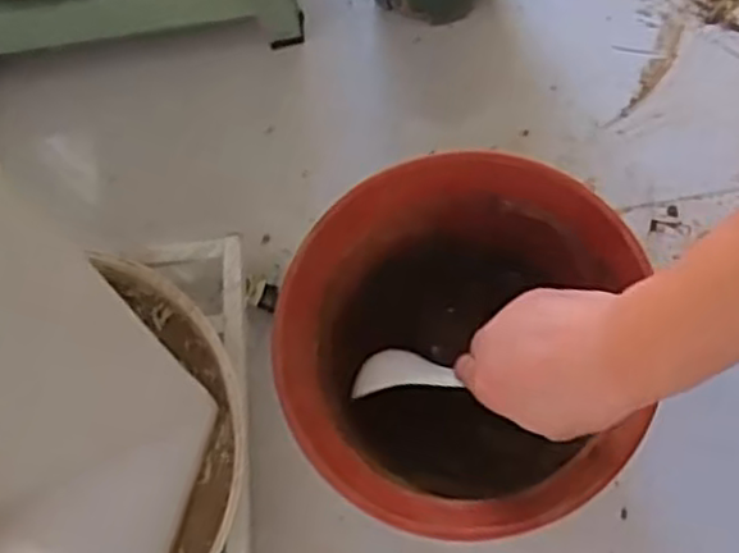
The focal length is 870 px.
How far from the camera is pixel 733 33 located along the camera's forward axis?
0.84 meters

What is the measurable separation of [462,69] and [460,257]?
28.8 centimetres

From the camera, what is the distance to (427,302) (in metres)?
0.71

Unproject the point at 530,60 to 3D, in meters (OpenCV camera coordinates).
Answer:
(0.166, -0.222, 0.864)

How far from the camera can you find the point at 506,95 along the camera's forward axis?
3.026 feet

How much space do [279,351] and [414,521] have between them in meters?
0.14

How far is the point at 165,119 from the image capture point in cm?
97.6

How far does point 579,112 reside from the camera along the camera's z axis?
2.744ft

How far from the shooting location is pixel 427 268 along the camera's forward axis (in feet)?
2.34

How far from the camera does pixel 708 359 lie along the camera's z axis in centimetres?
44.2

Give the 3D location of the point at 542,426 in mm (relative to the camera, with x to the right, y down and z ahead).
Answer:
(104, 88, 519)

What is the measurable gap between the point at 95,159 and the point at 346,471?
1.842 ft

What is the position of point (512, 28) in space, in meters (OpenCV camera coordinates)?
(0.148, -0.256, 0.867)

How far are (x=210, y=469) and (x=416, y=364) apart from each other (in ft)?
0.63

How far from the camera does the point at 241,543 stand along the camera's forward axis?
700mm

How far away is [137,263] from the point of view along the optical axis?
2.477 ft
